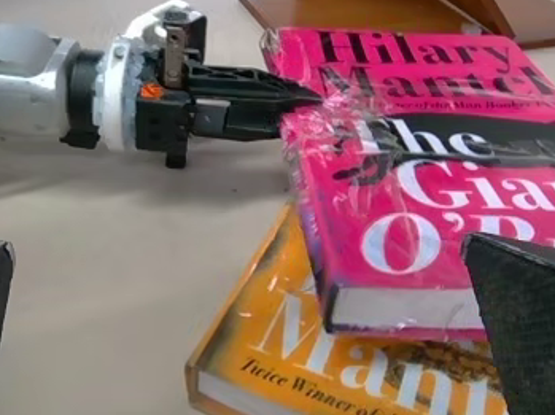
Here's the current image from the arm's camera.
[request] depth of point (x=287, y=376)
I need it in meters.
[reply] 0.250 meters
[request] Can you tell how far point (x=376, y=377) is from the camera? I need it in meters.
[reply] 0.254 meters
[request] Compare the depth of point (x=438, y=13) and point (x=260, y=190); which is closer to the camera?
[reply] point (x=260, y=190)
[request] Is point (x=163, y=156) nearer than 0.3 meters to the camera or not? (Y/N)
[reply] N
[request] So how far away from us is point (x=446, y=329) in this picture? I need it in meters.
[reply] 0.247 meters
[request] Give me the direct distance from point (x=260, y=190) to point (x=376, y=377). I need it in meters.
[reply] 0.151 meters
[request] Could you estimate how far point (x=190, y=104) is from the camera? I need it in meters.
[reply] 0.331 meters
